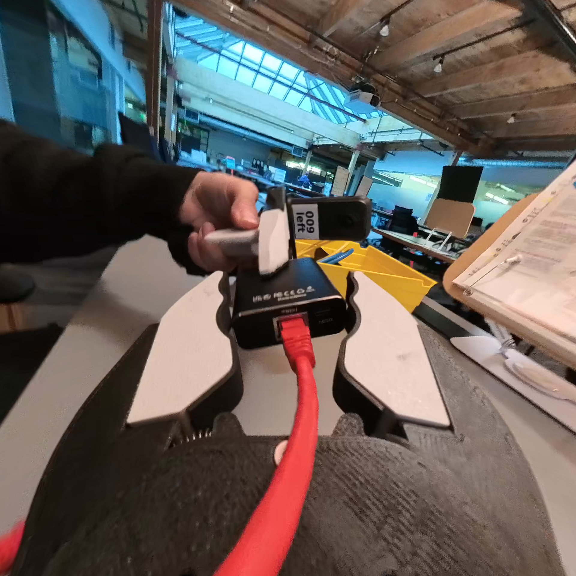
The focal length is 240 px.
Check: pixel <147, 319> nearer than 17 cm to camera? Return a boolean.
False
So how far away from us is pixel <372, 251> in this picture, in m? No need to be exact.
Roughly 0.58 m
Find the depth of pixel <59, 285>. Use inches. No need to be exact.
Roughly 57 in
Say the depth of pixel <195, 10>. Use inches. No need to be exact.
Roughly 144 in
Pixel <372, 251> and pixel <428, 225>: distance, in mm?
Roughly 1747 mm
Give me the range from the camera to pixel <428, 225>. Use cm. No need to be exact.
Roughly 198 cm
